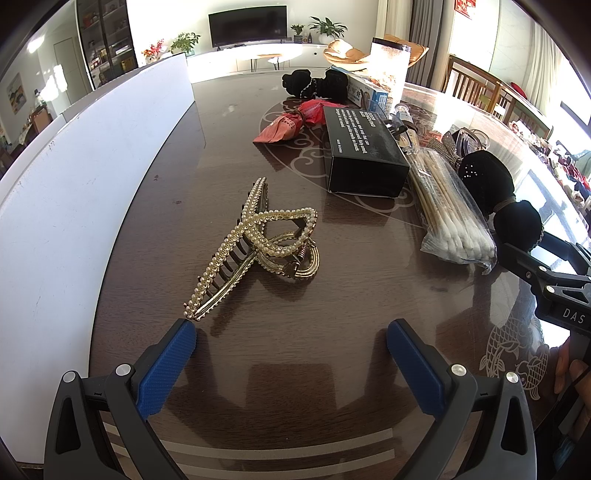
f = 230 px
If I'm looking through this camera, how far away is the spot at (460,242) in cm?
10.8 cm
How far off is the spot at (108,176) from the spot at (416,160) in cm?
25.3 cm
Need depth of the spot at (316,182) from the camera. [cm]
16.8 cm
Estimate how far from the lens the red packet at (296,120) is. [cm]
19.0 cm
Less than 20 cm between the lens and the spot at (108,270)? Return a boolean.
true
